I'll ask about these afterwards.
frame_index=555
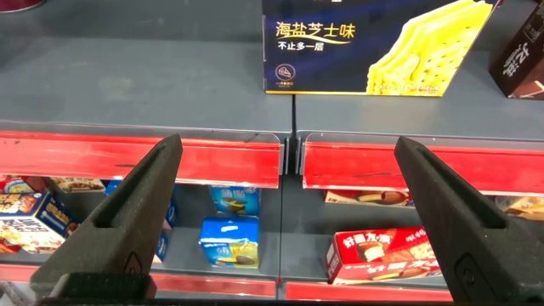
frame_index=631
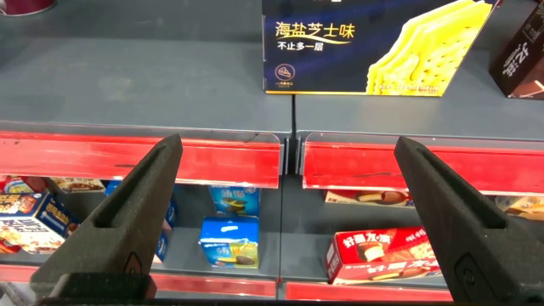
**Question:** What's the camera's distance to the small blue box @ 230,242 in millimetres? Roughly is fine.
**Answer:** 459

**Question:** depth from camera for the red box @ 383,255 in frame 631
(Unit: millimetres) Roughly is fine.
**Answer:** 463

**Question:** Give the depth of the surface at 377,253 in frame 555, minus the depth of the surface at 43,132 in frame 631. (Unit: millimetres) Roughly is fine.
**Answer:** 231

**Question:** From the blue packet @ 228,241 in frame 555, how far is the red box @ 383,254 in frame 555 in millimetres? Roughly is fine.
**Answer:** 260

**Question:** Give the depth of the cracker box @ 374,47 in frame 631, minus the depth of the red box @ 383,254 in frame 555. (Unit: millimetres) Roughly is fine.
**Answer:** -243

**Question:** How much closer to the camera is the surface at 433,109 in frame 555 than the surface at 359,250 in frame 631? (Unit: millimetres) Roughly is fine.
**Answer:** 221

